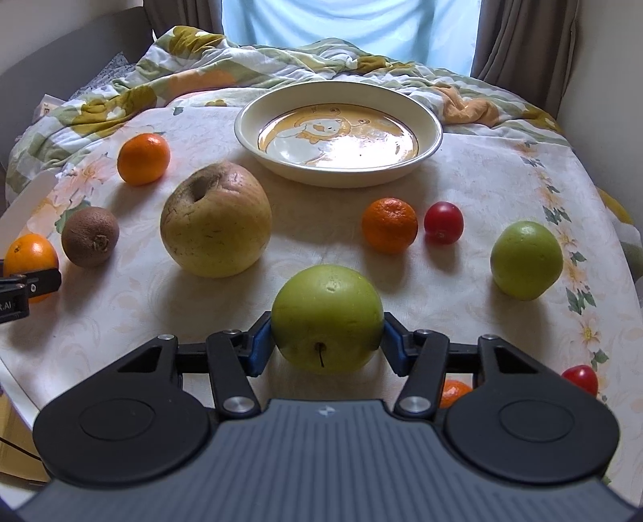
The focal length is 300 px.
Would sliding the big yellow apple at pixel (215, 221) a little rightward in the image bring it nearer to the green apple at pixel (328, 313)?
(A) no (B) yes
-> B
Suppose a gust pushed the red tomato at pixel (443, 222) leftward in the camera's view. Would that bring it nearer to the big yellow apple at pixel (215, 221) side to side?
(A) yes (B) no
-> A
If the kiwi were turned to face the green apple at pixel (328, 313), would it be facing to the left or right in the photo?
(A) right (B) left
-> A
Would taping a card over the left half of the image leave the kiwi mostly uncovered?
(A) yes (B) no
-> B
